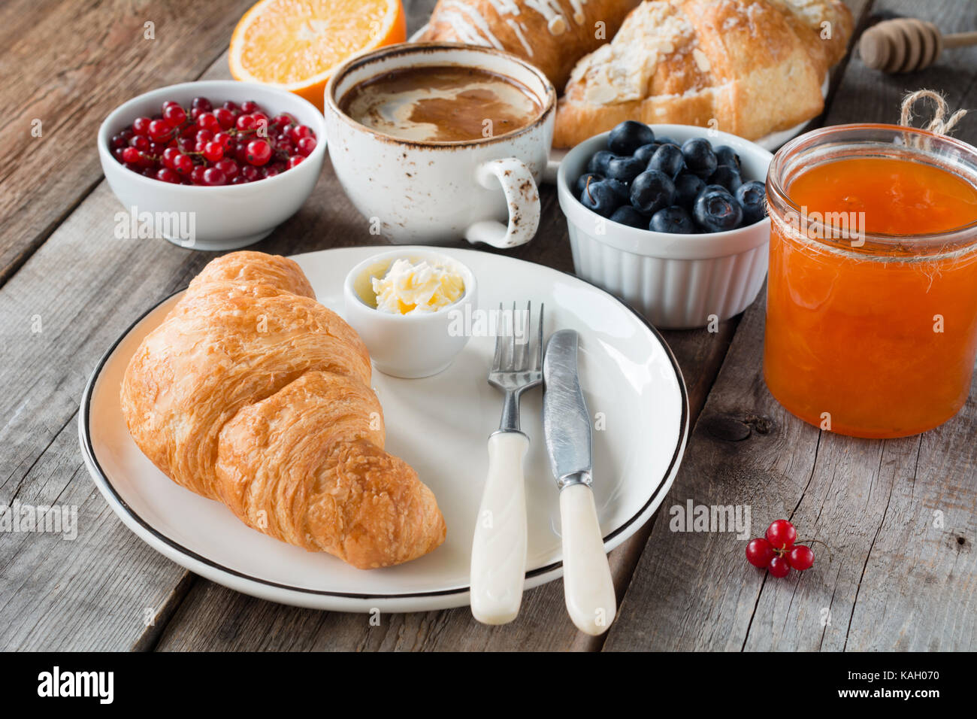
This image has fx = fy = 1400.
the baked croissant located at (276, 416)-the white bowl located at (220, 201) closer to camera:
baked croissant
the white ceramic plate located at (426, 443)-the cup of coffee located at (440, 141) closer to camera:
white ceramic plate
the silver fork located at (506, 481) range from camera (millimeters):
485
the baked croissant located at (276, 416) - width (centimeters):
7.8
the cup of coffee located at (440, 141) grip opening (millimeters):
95
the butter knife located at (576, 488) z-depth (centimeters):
48.5
